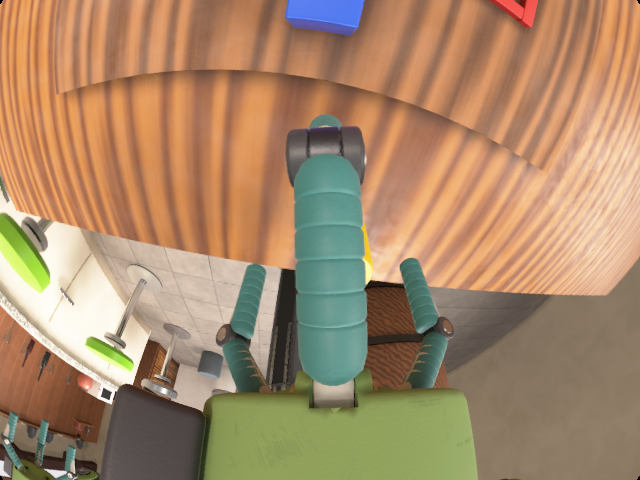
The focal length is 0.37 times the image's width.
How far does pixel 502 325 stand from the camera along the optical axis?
2.348 meters

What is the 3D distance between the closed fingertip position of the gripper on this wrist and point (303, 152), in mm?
89

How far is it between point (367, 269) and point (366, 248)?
2.0 cm

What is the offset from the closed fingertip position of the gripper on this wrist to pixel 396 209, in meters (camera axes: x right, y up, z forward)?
(0.092, 0.035, 0.163)

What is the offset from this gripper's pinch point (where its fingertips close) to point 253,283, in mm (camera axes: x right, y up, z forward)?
(-46, -30, 5)

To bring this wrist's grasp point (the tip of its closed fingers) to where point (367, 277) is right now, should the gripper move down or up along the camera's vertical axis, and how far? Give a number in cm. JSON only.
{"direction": "down", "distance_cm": 4.1}

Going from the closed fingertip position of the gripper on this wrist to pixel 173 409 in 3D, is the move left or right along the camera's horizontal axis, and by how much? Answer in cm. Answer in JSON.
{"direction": "left", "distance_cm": 3.7}

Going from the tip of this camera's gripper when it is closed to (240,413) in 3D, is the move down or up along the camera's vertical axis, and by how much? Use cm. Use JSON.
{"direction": "down", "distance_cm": 3.8}

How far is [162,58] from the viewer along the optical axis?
15.1cm

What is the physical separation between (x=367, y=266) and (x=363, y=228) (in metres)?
0.048

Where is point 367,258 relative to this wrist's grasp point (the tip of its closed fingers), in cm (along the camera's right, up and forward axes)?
(3.7, -2.1, 8.3)

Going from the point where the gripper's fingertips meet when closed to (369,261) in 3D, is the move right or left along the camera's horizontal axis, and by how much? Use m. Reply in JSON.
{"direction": "right", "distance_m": 0.040}

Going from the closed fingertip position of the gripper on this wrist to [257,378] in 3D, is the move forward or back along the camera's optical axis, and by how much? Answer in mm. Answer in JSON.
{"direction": "back", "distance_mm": 43}

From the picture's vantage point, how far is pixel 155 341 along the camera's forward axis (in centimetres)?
281.3

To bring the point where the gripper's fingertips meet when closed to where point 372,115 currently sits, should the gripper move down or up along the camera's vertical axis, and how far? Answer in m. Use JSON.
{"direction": "up", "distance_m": 0.122}

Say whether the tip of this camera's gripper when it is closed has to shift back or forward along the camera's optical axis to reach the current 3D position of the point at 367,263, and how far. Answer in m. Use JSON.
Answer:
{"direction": "forward", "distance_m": 0.084}

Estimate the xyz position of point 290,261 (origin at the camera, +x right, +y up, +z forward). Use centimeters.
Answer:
(-4.5, -3.3, 36.2)

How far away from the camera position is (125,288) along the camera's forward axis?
6.153 feet

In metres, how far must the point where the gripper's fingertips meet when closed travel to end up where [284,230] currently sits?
0.196
